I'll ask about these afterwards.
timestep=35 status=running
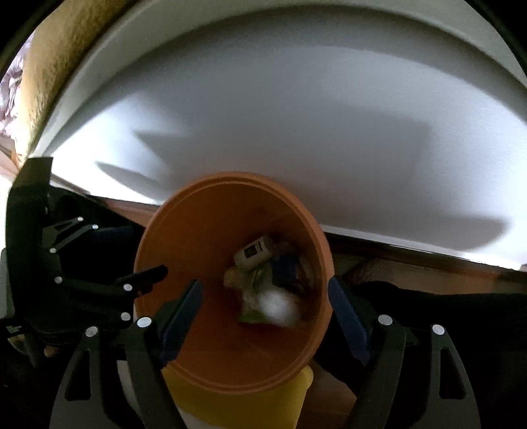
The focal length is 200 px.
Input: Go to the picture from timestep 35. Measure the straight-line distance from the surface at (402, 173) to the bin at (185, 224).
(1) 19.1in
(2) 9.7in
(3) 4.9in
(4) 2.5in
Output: (2)
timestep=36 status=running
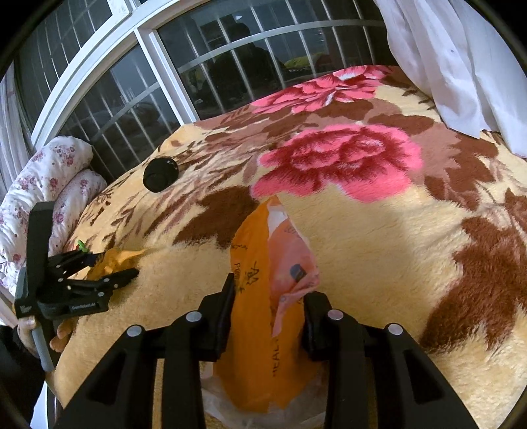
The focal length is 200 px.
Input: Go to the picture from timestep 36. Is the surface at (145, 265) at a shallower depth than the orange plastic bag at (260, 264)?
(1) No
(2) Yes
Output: (1)
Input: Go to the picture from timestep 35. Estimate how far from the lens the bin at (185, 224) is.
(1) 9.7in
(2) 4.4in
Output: (1)
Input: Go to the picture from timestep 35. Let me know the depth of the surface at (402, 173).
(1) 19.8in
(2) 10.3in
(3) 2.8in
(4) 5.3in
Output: (4)
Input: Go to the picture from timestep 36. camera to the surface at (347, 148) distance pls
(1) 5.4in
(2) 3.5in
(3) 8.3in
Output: (3)
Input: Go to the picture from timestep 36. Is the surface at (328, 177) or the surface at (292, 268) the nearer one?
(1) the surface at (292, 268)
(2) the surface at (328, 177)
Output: (1)
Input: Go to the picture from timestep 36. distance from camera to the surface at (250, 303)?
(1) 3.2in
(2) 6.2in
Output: (1)
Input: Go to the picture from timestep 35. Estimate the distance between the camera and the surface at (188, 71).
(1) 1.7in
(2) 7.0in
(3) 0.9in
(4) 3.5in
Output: (4)
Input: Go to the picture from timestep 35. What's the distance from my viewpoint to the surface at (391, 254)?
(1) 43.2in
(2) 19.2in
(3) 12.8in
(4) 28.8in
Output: (3)
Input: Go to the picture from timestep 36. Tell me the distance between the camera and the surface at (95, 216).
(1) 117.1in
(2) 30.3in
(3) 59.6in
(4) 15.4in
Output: (4)
